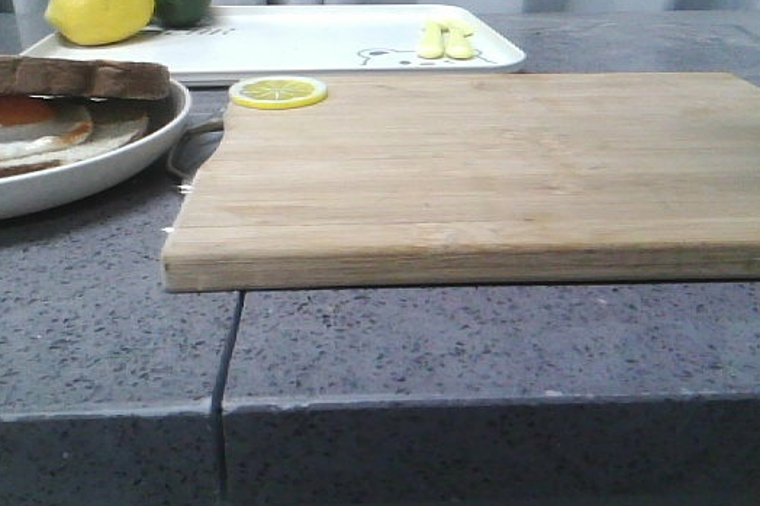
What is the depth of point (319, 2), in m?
0.783
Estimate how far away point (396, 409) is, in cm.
20.7
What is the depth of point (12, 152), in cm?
32.6
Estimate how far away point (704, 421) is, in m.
0.213
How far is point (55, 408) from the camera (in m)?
0.202
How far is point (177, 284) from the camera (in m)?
0.254
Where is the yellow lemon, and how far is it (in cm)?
(95, 6), 58.5 cm
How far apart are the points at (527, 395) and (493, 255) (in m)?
0.059
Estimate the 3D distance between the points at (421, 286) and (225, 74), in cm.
28.7
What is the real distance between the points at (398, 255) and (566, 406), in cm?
7.8
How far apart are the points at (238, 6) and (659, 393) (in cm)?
66.5
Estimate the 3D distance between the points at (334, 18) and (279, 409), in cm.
58.7
